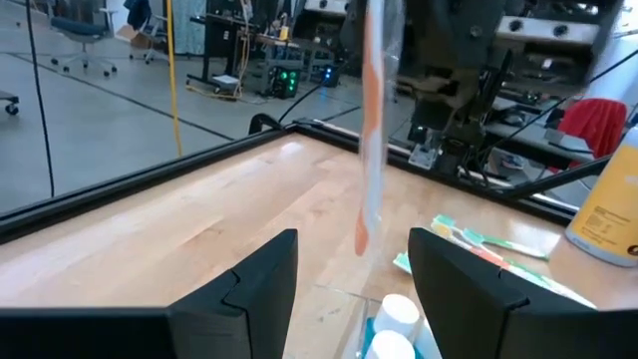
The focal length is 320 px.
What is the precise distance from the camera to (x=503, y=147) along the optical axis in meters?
1.155

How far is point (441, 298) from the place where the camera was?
0.083 metres

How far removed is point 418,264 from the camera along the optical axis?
9.8 cm

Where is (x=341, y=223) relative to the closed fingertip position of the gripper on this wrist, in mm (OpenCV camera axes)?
(18, 38, 344)

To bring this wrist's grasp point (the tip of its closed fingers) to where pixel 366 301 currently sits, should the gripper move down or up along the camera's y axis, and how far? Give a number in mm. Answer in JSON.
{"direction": "down", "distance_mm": 102}

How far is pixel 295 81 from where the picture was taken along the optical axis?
5.213 m

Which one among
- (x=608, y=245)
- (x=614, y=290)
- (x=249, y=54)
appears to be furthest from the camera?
(x=249, y=54)

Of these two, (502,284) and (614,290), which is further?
(614,290)

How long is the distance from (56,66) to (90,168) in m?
2.870

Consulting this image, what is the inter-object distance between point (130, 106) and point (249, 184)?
3.450 meters

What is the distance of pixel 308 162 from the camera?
636 millimetres

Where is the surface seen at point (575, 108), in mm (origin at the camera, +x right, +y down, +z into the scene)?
(2338, -686, 2937)

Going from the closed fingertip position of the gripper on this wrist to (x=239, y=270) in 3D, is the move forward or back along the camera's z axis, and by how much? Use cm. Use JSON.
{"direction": "back", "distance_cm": 3.5}

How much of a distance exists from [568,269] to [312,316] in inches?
16.70

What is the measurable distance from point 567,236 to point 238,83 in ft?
14.974

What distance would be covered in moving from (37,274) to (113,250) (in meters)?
0.057

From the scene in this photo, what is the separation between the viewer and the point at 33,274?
0.267 meters

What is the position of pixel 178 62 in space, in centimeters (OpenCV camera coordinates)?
(-241.7, -204.1, 543.4)

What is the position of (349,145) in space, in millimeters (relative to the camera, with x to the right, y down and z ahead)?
(65, -89, 761)

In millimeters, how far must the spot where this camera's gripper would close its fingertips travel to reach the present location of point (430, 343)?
116

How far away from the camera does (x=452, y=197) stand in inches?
24.98

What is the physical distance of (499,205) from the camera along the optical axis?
655 mm

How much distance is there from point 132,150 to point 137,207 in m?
2.412

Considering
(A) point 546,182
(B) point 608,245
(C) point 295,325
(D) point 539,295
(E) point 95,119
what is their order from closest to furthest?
(D) point 539,295 → (C) point 295,325 → (B) point 608,245 → (A) point 546,182 → (E) point 95,119

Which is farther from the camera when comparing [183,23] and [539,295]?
[183,23]

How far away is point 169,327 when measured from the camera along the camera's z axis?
3.6cm
